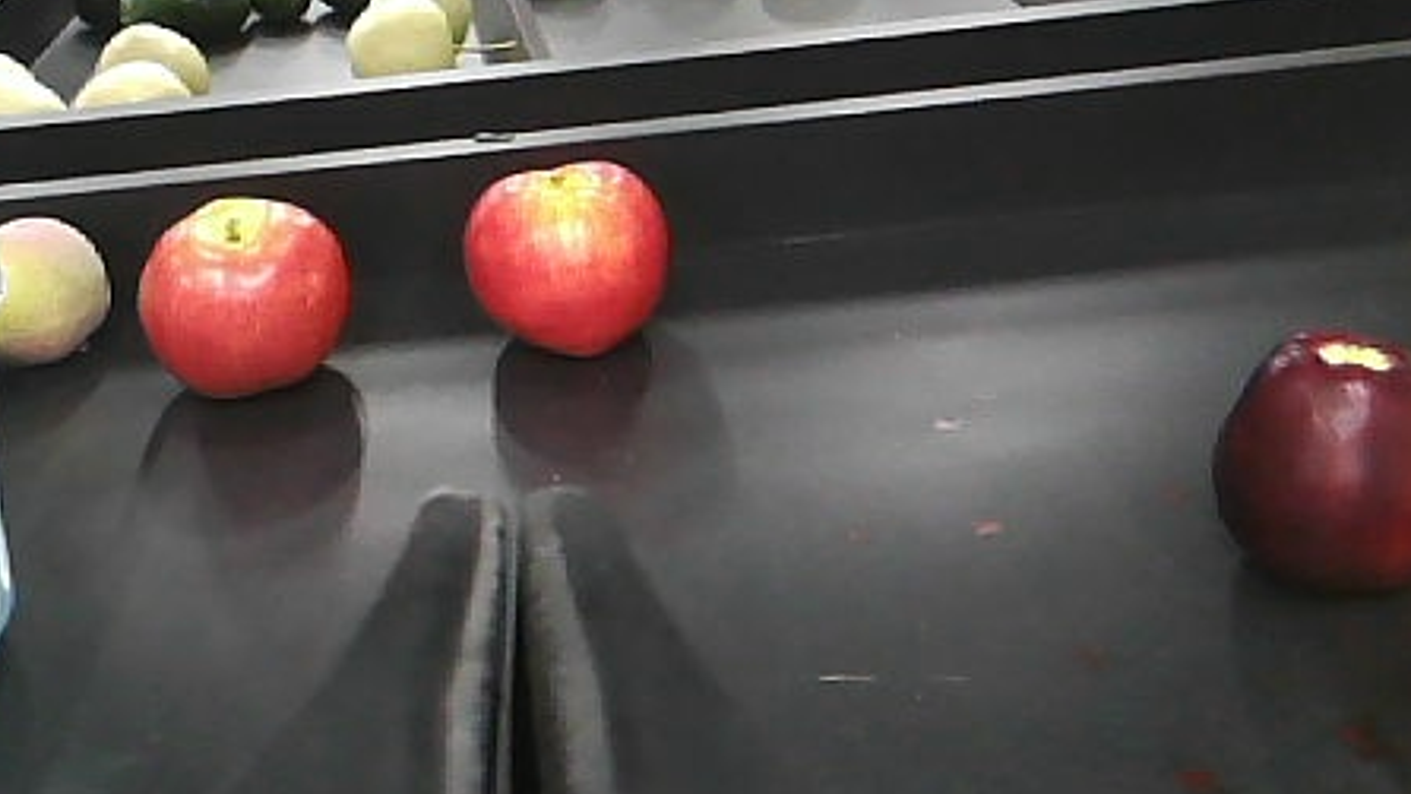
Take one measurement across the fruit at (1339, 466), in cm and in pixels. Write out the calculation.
Real size ≈ 8.4 cm
Opposite edges: (1339, 333), (1339, 589)
Size in the image = 589 - 333 = 256 px
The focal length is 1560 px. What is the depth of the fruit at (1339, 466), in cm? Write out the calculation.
Distance = focal length · real size / size in the image = 1560 · 8.4 / 256 = 51.2 cm
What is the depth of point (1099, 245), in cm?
80.8
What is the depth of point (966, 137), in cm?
83.4
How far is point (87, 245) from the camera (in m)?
0.81
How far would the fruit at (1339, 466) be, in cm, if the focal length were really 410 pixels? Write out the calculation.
Distance = focal length · real size / size in the image = 410 · 8.4 / 256 = 13.5 cm
